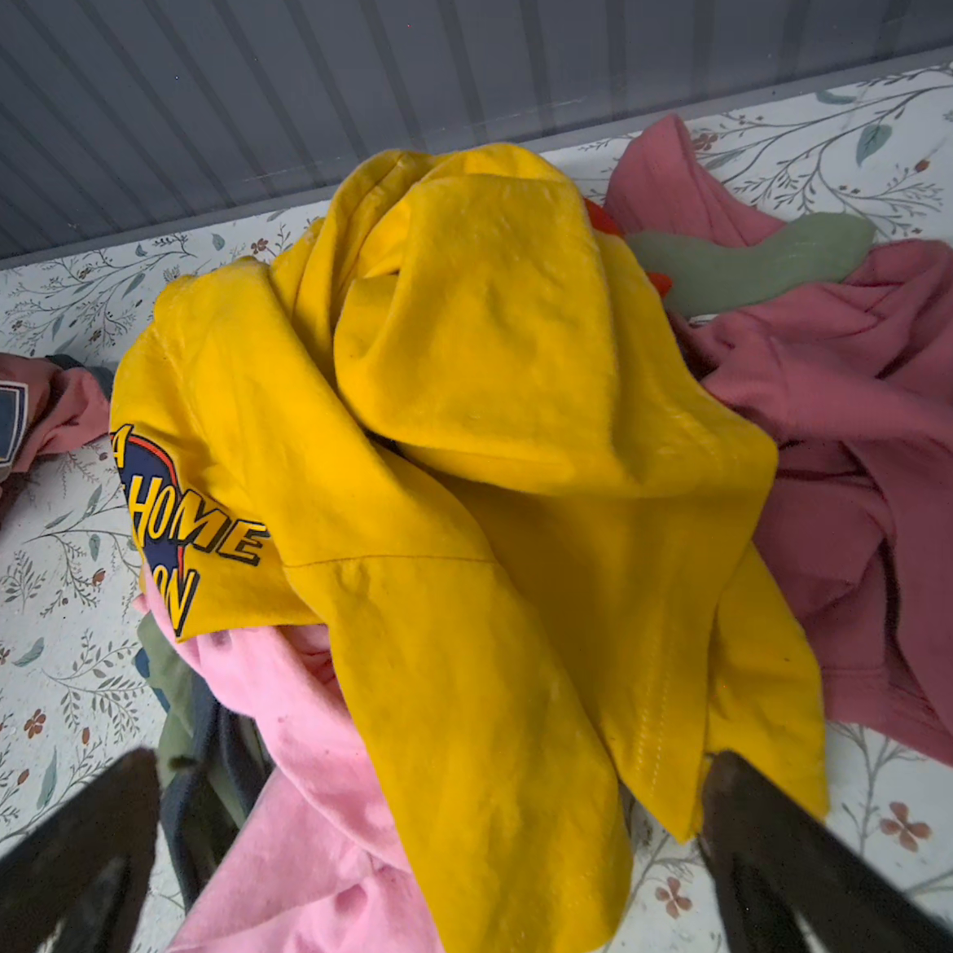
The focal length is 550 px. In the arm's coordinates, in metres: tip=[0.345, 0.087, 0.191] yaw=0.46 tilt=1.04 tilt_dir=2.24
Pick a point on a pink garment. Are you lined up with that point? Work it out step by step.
Pink garment: pixel (919, 525)
Spot straight below the gripper: (529, 796)
Error right in the image ≈ 0.140 m
Error up in the image ≈ 0.075 m
Image right, in the arm's axes = (cos(yaw), sin(yaw)) = (cos(0.46), sin(0.46)) = (0.896, 0.444)
Image up, in the arm's axes = (-sin(yaw), cos(yaw)) = (-0.444, 0.896)
Move = error right × image right + error up × image up = 0.140 × (0.896, 0.444) + 0.075 × (-0.444, 0.896) = (0.092, 0.129) m
New position = tip + move = (0.345, 0.087) + (0.092, 0.129) = (0.437, 0.216) m
Distance to move = √(0.092² + 0.129²) = 0.158 m
Lined up (within 0.02 m)? 0.158 ≥ 0.02, so no
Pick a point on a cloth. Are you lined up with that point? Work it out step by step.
Cloth: pixel (424, 450)
Spot straight below the gripper: (529, 796)
Error right in the image ≈ -0.020 m
Error up in the image ≈ 0.103 m
Image right, in the arm's axes = (cos(yaw), sin(yaw)) = (cos(0.46), sin(0.46)) = (0.896, 0.444)
Image up, in the arm's axes = (-sin(yaw), cos(yaw)) = (-0.444, 0.896)
Move = error right × image right + error up × image up = -0.020 × (0.896, 0.444) + 0.103 × (-0.444, 0.896) = (-0.064, 0.083) m
New position = tip + move = (0.345, 0.087) + (-0.064, 0.083) = (0.281, 0.170) m
Distance to move = √((-0.064)² + 0.083²) = 0.105 m
Lined up (within 0.02 m)? 0.105 ≥ 0.02, so no
